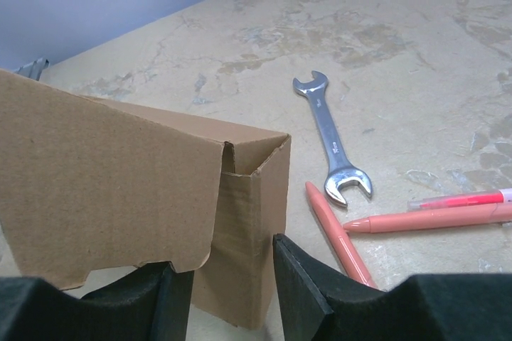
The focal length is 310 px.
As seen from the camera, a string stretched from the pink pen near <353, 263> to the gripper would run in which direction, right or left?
left
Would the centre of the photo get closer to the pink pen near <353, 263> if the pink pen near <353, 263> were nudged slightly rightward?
no
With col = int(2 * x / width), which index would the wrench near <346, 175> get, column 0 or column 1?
column 1
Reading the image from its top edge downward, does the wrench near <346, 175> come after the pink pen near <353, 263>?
no
